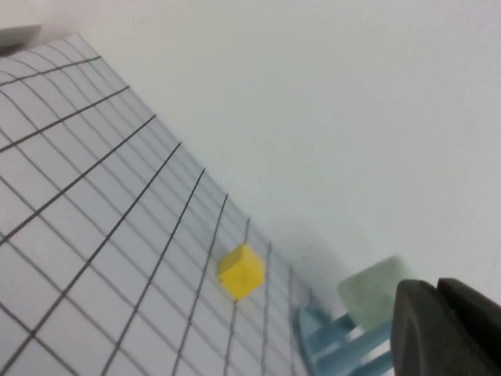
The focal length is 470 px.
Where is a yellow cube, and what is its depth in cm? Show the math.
Location: (240, 272)
Opposite edges: (224, 286), (258, 257)
Size in pixels = √((258 - 224)² + (286 - 257)²) = 45 px
Actual size ≈ 4.8 cm
Distance = focal length × actual size / size in pixels = 470 × 4.8 / 45 = 50.1 cm
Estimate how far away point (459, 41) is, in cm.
60.3
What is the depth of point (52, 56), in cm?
50.0
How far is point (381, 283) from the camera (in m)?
0.594
